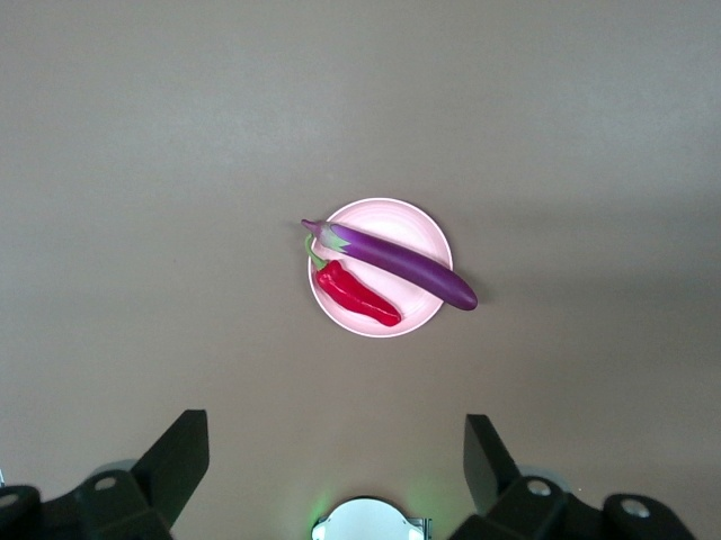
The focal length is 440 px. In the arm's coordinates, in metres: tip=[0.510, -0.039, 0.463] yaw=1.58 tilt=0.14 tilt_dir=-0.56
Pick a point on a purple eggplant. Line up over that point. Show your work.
Purple eggplant: at (391, 258)
Going straight down, the gripper lands at: (379, 257)
Error right in the image ≈ 0.015 m
Error up in the image ≈ 0.000 m
Image right, in the arm's axes = (cos(yaw), sin(yaw)) = (cos(1.58), sin(1.58)) = (-0.009, 1.000)
Image up, in the arm's axes = (-sin(yaw), cos(yaw)) = (-1.000, -0.009)
Move = error right × image right + error up × image up = 0.015 × (-0.009, 1.000) + 0.000 × (-1.000, -0.009) = (0.000, 0.015) m
Target = tip + move = (0.510, -0.039) + (0.000, 0.015) = (0.510, -0.024) m
Distance to move = √(0.000² + 0.015²) = 0.015 m
Lined up already (within 0.02 m)? 0.015 < 0.02, so yes
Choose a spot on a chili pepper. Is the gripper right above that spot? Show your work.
Chili pepper: at (341, 286)
Going straight down, the gripper lands at: (379, 257)
Error right in the image ≈ -0.053 m
Error up in the image ≈ -0.043 m
Image right, in the arm's axes = (cos(yaw), sin(yaw)) = (cos(1.58), sin(1.58)) = (-0.009, 1.000)
Image up, in the arm's axes = (-sin(yaw), cos(yaw)) = (-1.000, -0.009)
Move = error right × image right + error up × image up = -0.053 × (-0.009, 1.000) + (-0.043) × (-1.000, -0.009) = (0.043, -0.053) m
Target = tip + move = (0.510, -0.039) + (0.043, -0.053) = (0.553, -0.092) m
Distance to move = √(0.043² + (-0.053)²) = 0.068 m
Lined up (within 0.02 m)? 0.068 ≥ 0.02, so no
